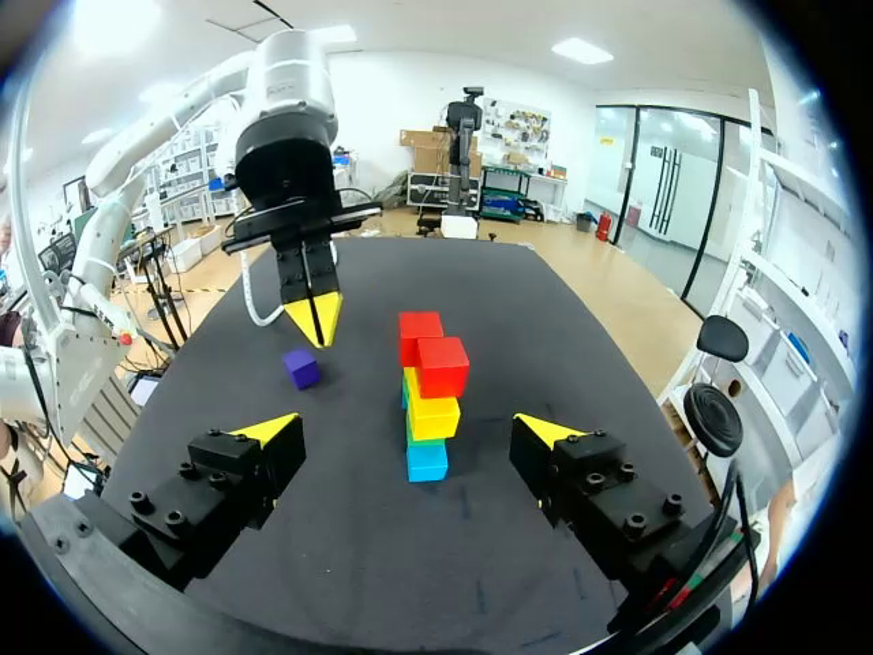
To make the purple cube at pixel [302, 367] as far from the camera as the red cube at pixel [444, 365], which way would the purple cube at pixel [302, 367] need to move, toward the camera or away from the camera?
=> Toward the camera.
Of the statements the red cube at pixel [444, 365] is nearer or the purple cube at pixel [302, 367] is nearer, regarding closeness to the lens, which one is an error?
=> The purple cube is nearer.
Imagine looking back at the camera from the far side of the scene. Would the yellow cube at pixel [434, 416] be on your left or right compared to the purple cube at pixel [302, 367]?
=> Left.
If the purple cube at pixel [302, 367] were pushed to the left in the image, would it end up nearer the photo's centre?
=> No.
